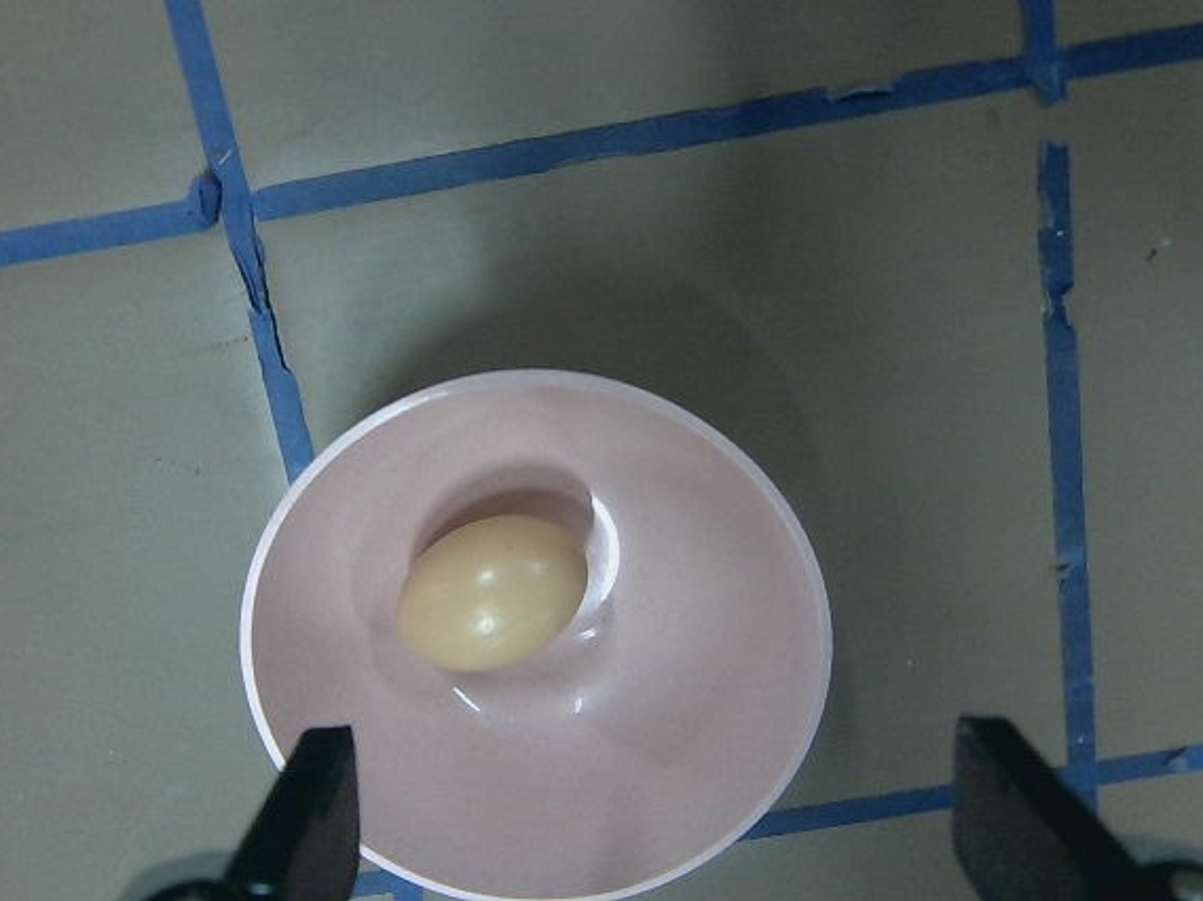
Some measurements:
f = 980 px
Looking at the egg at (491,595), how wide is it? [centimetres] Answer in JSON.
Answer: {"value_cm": 5.2}
